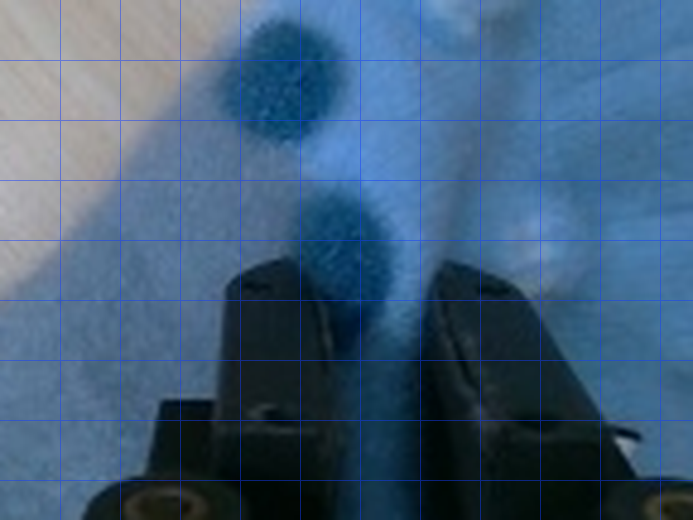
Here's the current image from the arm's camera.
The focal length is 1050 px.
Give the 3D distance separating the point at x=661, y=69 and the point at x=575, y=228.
0.018 m
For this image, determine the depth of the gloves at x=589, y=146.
0.097 m
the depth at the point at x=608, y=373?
0.101 m
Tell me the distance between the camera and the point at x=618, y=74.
0.099 m
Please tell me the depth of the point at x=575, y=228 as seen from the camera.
0.095 m
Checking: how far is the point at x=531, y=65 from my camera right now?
0.097 m
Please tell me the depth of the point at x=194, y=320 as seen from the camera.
0.091 m
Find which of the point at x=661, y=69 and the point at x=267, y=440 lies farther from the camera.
the point at x=661, y=69
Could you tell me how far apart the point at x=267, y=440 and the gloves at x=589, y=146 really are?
0.047 m
